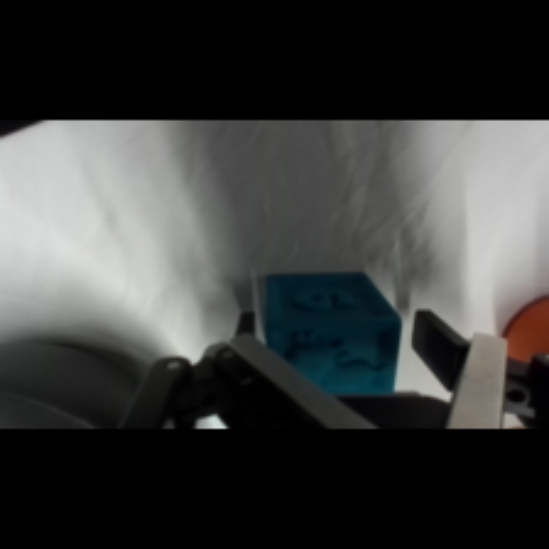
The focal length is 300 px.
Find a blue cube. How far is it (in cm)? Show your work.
Pixel: (339, 332)
Opposite edges: (268, 336), (400, 333)
Size in pixels = sqrt((400 - 268)**2 + (336 - 333)**2) = 132 px
True size ~ 5.5 cm
Depth = focal length * true size / size in pixels = 300 * 5.5 / 132 = 12.5 cm
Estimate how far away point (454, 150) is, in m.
0.146
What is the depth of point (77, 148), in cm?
14.3
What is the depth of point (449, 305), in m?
0.172
